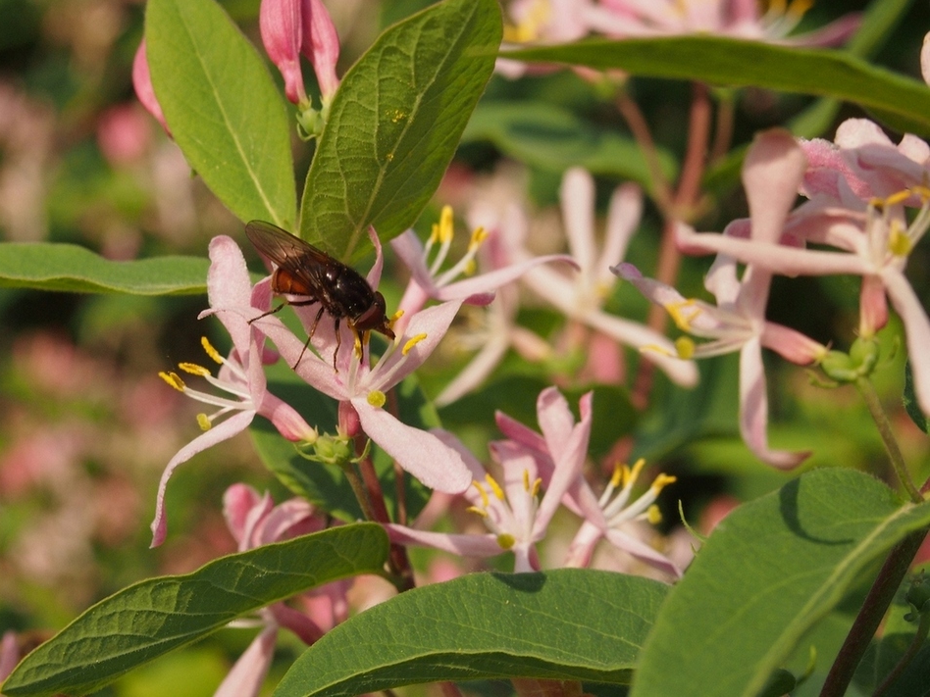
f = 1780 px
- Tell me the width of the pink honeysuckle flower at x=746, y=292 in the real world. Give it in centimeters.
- 1.6 centimeters
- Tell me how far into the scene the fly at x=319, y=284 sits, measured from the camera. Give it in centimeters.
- 10.1 centimeters
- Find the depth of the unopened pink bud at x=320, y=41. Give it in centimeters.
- 10.8 centimeters
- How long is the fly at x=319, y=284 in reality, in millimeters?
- 11 millimeters
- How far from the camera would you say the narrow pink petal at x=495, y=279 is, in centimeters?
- 11.0 centimeters
